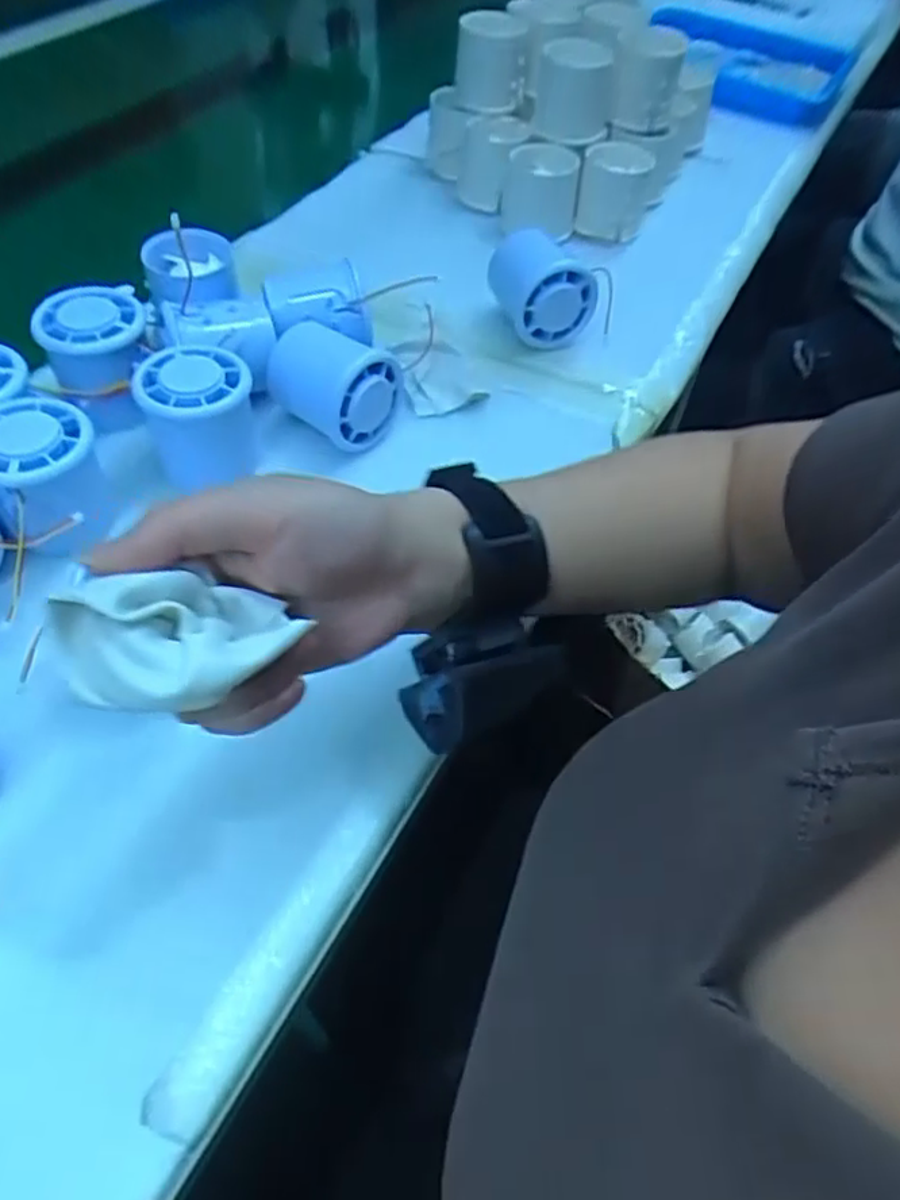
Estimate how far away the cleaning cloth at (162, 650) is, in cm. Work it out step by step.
Edges: (53, 649), (310, 625)
Physical span ≈ 7.1 cm
Span in pixels = √((310 - 53)² + (649 - 625)²) = 258 px
Focal length ≈ 800 px
Distance = focal length · physical span / span in pixels = 800 · 7.1 / 258 = 22.0 cm
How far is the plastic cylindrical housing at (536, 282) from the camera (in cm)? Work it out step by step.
Edges: (493, 253), (586, 326)
Physical span ≈ 7.7 cm
Span in pixels = √((586 - 493)² + (326 - 253)²) = 118 px
Distance = focal length · physical span / span in pixels = 800 · 7.7 / 118 = 52.2 cm
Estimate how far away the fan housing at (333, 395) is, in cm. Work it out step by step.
Edges: (268, 360), (393, 415)
Physical span ≈ 7.6 cm
Span in pixels = √((393 - 268)² + (415 - 360)²) = 137 px
Distance = focal length · physical span / span in pixels = 800 · 7.6 / 137 = 44.4 cm
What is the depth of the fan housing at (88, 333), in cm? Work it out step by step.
Edges: (30, 331), (145, 331)
Physical span ≈ 6.2 cm
Span in pixels = 145 - 30 = 115 px
Distance = focal length · physical span / span in pixels = 800 · 6.2 / 115 = 43.1 cm
